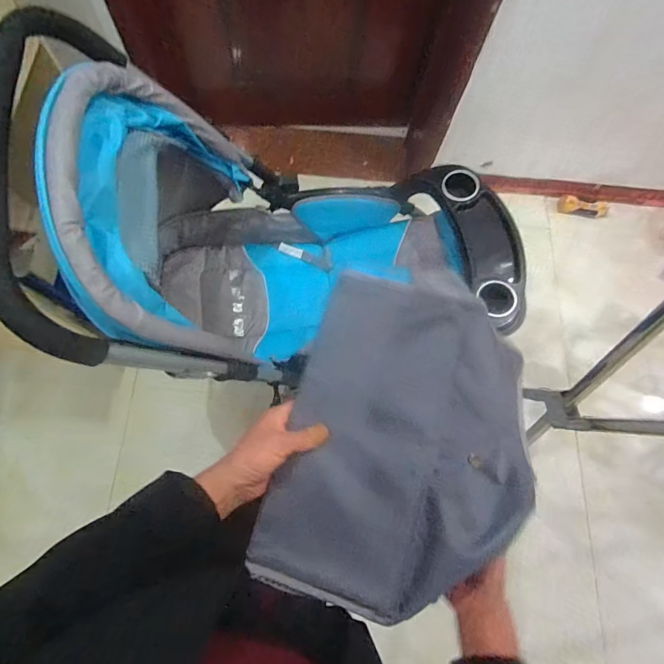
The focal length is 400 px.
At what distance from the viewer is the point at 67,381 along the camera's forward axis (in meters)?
1.420

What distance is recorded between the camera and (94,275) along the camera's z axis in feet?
1.533

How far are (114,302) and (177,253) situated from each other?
57.0 centimetres

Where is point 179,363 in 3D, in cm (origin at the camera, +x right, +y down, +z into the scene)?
(-22.5, 4.7, 59.7)

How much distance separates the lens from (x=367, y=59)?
5.768ft

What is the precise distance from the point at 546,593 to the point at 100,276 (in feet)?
5.079

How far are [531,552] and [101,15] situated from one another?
2.120 metres

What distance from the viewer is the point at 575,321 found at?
1.617 m

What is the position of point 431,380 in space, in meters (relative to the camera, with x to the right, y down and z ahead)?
(0.110, 0.054, 0.447)

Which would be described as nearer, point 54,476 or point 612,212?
point 54,476

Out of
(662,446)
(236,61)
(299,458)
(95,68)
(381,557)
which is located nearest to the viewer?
(381,557)

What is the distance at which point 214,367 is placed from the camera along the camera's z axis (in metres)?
0.633

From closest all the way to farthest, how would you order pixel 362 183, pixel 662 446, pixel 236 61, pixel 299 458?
1. pixel 299 458
2. pixel 362 183
3. pixel 662 446
4. pixel 236 61

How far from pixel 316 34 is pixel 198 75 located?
518 mm

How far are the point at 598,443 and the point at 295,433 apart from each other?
1.374 meters

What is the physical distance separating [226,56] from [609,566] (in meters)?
2.313

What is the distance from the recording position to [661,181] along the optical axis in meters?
1.580

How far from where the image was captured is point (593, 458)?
4.531 feet

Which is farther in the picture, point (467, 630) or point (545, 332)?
point (545, 332)

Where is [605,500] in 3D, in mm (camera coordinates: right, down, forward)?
(921, 569, 1359)

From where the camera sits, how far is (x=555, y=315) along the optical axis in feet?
4.747

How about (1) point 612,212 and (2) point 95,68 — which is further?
(1) point 612,212

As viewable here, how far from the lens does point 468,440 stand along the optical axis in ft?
1.398
